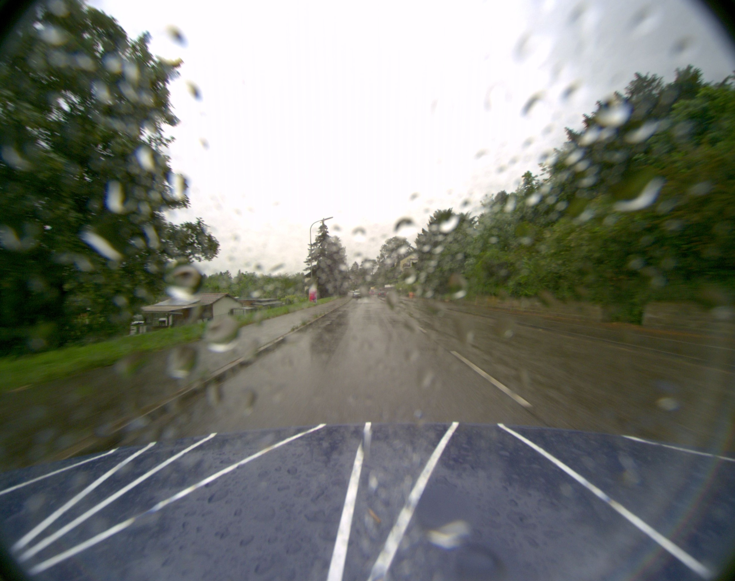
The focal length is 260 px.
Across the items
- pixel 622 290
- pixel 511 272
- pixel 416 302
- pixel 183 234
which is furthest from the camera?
pixel 416 302

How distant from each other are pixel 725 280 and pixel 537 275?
6.33 m

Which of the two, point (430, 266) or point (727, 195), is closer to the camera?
point (727, 195)

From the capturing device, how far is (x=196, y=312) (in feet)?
67.6

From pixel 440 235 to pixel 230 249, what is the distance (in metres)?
32.6

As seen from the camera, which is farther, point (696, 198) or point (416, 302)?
point (416, 302)

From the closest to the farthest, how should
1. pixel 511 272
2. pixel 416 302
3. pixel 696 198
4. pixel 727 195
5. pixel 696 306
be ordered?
1. pixel 727 195
2. pixel 696 198
3. pixel 696 306
4. pixel 511 272
5. pixel 416 302

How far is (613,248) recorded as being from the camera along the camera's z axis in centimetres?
928

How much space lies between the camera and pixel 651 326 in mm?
8508

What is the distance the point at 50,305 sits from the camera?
8.41 m

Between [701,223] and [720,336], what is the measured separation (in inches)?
122

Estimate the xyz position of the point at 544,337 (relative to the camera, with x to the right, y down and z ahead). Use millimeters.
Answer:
(5982, 1494, 8818)

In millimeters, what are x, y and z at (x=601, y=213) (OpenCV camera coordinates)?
(9275, -3173, 10286)

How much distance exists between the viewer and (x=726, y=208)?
6059mm

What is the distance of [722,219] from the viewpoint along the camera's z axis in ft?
20.5

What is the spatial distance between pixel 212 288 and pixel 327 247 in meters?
22.2

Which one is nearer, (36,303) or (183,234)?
(36,303)

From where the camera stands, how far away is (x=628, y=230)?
812cm

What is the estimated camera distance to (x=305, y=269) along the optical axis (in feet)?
156

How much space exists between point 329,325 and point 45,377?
884 centimetres

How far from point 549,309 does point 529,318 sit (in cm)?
130

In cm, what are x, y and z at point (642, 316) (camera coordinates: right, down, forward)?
(959, 80, 906)

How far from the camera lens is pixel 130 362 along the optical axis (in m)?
5.54
